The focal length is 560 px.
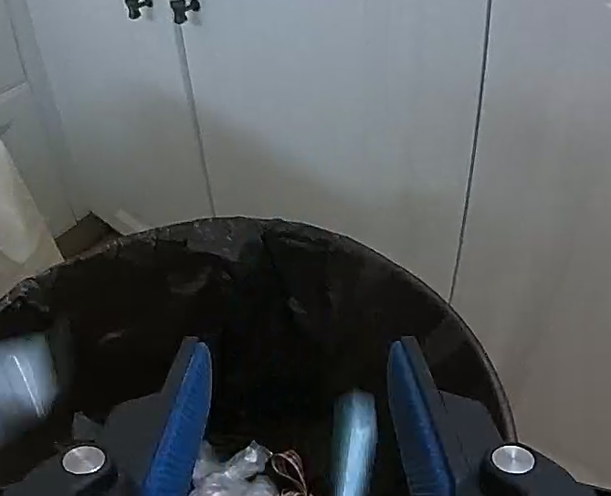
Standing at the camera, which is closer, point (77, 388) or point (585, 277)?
point (77, 388)

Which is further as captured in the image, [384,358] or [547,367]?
[547,367]

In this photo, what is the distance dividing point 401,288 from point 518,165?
185 mm

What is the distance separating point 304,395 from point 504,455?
0.27 meters

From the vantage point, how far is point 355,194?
535mm

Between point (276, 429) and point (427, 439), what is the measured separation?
10.99 inches

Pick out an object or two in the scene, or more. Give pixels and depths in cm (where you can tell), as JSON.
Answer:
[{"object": "long light-blue wrapper", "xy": [352, 464]}, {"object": "black liner", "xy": [206, 231], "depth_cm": 31.2}]

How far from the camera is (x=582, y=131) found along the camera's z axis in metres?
0.35

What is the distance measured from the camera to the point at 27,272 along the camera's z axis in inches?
20.49

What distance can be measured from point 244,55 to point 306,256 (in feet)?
0.96

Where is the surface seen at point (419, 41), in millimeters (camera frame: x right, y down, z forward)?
(85, -153, 394)

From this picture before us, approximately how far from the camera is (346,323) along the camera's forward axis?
305mm

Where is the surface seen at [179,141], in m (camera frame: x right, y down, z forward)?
(-0.156, -0.132, 0.679)

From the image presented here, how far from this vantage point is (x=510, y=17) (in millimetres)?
335

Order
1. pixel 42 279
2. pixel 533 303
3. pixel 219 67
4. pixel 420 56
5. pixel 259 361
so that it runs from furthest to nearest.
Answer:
pixel 219 67 > pixel 533 303 > pixel 420 56 > pixel 259 361 > pixel 42 279

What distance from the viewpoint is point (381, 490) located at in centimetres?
27.8

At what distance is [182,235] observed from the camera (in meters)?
0.31

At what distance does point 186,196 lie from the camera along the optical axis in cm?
75.0
